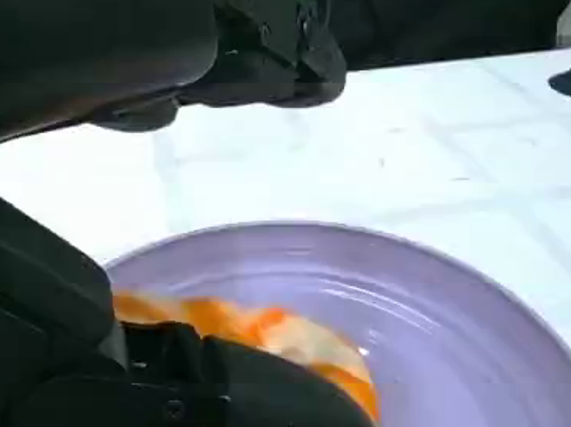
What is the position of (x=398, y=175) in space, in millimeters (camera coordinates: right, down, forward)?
(67, -22, 379)

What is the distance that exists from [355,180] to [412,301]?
5.03 inches

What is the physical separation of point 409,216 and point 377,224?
0.063 feet

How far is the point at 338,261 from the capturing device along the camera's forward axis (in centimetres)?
27.3

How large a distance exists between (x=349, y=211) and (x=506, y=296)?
0.390 ft

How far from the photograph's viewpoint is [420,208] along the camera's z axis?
0.348 metres

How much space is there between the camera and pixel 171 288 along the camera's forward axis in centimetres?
26.2

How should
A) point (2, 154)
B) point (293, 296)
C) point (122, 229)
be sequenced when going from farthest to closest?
point (2, 154), point (122, 229), point (293, 296)

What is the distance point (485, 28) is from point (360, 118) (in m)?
0.345

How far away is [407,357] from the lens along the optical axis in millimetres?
244

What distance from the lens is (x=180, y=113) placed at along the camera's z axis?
0.463 m

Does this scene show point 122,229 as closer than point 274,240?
No

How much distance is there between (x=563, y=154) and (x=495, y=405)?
22.9cm

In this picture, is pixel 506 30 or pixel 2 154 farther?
pixel 506 30

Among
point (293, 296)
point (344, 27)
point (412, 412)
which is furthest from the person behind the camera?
point (344, 27)

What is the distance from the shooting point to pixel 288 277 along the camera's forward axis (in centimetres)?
27.2

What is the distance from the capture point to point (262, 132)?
43.2cm

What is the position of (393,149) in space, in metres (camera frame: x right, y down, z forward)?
(0.069, -0.041, 0.409)

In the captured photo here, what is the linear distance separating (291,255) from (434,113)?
0.226 m

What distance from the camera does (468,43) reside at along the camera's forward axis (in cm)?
72.2

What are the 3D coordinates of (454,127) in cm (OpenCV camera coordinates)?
(11.5, -5.9, 43.6)

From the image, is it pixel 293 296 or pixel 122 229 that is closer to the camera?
pixel 293 296

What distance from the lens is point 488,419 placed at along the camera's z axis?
22.1 cm
